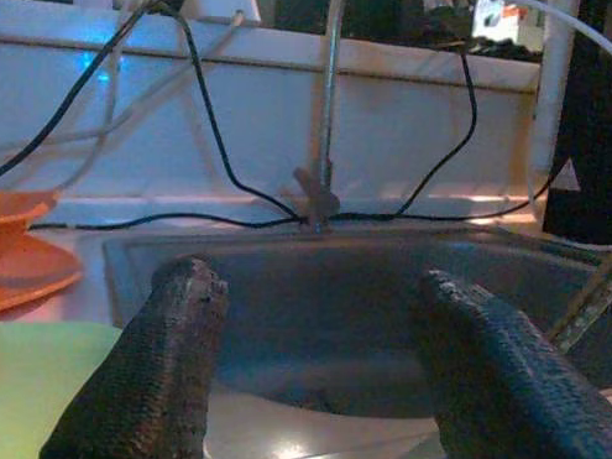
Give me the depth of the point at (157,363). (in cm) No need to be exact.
7 centimeters
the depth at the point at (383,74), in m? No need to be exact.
0.66 meters
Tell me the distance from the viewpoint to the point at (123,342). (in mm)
72 millimeters
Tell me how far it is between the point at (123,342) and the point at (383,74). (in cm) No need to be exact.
64 centimeters
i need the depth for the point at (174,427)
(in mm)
64 millimeters
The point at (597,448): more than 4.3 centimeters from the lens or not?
yep
